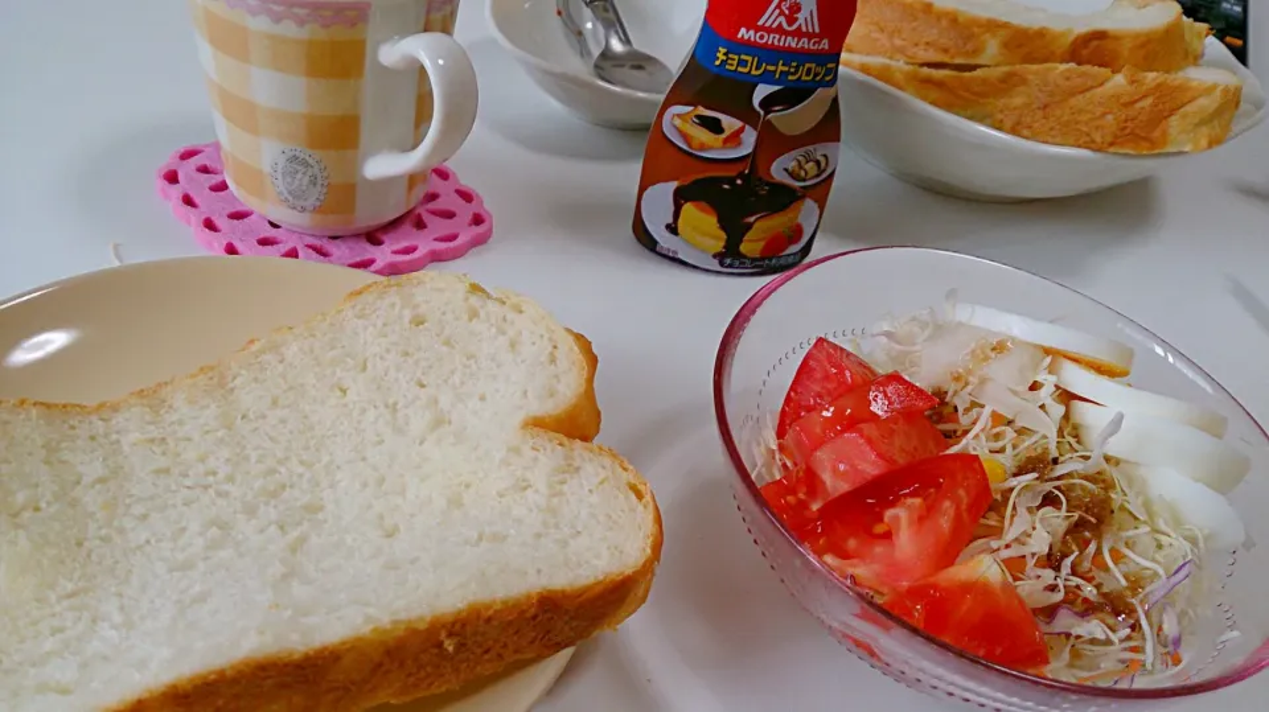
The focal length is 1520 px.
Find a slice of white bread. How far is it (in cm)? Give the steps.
Location: (1076, 102)
Edge pixels: (842, 62), (1231, 118)
Apparent span = sqrt((1231 - 842)**2 + (118 - 62)**2) = 393 px
Real span ~ 14.0 cm
Distance = focal length * real span / apparent span = 1520 * 14.0 / 393 = 54.1 cm
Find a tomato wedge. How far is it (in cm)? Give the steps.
Location: (903, 522)
Edge pixels: (824, 559), (988, 482)
Apparent span = sqrt((988 - 824)**2 + (559 - 482)**2) = 181 px
Real span ~ 4.7 cm
Distance = focal length * real span / apparent span = 1520 * 4.7 / 181 = 39.5 cm
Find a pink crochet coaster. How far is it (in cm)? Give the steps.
Location: (362, 251)
Edge pixels: (159, 193), (487, 241)
Apparent span = sqrt((487 - 159)**2 + (241 - 193)**2) = 331 px
Real span ~ 10.9 cm
Distance = focal length * real span / apparent span = 1520 * 10.9 / 331 = 50.1 cm
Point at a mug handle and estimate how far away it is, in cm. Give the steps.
Location: (444, 103)
Edge pixels: (417, 172), (446, 35)
Apparent span = sqrt((446 - 417)**2 + (172 - 35)**2) = 140 px
Real span ~ 4.2 cm
Distance = focal length * real span / apparent span = 1520 * 4.2 / 140 = 45.6 cm
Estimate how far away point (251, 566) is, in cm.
36.8
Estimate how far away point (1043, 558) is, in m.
0.408
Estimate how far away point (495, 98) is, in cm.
60.4
